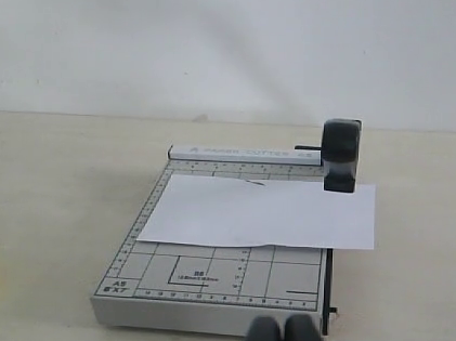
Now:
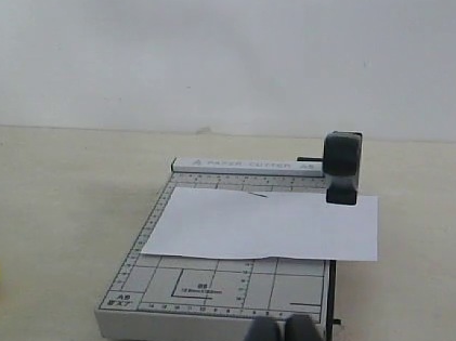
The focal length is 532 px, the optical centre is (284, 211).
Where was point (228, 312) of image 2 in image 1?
[224, 299]
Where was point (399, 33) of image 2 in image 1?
[398, 20]
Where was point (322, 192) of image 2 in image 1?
[319, 180]
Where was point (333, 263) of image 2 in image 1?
[329, 252]
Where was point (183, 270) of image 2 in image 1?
[180, 257]
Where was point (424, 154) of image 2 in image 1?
[422, 143]
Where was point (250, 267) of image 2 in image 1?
[247, 255]
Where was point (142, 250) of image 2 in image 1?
[138, 237]
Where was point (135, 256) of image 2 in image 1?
[131, 242]
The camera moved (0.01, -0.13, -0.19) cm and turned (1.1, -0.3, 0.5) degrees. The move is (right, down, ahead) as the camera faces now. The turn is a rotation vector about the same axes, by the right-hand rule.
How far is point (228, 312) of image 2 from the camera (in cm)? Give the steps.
In image 1: (224, 299)
Lens distortion: small
Without the rotation = (224, 299) rotated by (-1.1, 0.3, -0.5) degrees = (227, 310)
Parallax in y = 310 − 312 = -2 px, too small to triangulate
Depth ≈ 40.2 cm
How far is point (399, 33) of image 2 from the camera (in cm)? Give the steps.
In image 1: (398, 20)
Lens distortion: small
Without the rotation = (398, 20) rotated by (-1.1, 0.3, -0.5) degrees = (399, 30)
Parallax in y = 30 − 33 = -3 px, too small to triangulate
Depth ≈ 60.2 cm
